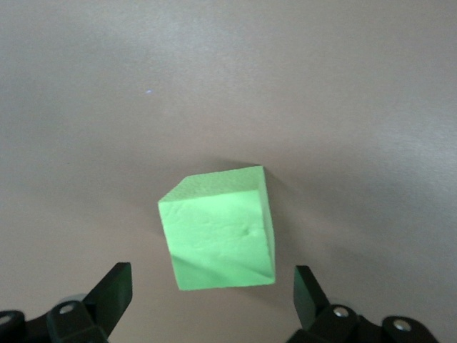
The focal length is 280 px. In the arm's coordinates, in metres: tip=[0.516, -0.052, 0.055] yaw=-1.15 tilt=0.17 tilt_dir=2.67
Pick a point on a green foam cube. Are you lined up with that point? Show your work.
Green foam cube: at (218, 230)
Spot straight below the gripper: (214, 275)
Gap right in the image ≈ 0.002 m
Gap up in the image ≈ 0.030 m
Image right, in the arm's axes = (cos(yaw), sin(yaw)) = (cos(-1.15), sin(-1.15)) = (0.408, -0.913)
Image up, in the arm's axes = (-sin(yaw), cos(yaw)) = (0.913, 0.408)
Move = gap right * image right + gap up * image up = 0.002 * (0.408, -0.913) + 0.030 * (0.913, 0.408) = (0.028, 0.010) m
Goal = tip + move = (0.516, -0.052) + (0.028, 0.010) = (0.544, -0.042) m
Length of the move = sqrt(0.028^2 + 0.010^2) = 0.030 m
Lined up (within 0.02 m)? 0.030 >= 0.02, so no
